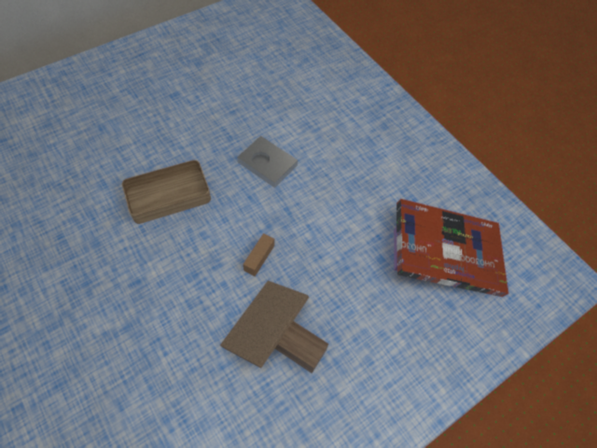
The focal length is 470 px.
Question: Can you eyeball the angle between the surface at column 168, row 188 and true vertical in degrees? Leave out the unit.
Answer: 90

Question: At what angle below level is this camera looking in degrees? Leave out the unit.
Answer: 60

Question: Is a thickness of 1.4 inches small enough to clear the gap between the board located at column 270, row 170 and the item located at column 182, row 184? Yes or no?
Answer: yes

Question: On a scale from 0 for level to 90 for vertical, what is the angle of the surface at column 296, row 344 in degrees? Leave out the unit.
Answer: 0

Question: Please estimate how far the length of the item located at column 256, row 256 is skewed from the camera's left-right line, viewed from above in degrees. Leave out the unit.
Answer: 62

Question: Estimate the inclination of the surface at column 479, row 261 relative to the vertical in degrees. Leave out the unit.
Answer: 76

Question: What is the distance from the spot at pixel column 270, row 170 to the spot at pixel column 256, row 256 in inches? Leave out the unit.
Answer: 6.9

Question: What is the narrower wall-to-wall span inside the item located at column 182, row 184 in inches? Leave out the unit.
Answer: 2.9

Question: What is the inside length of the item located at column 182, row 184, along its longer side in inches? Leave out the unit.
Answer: 5.1

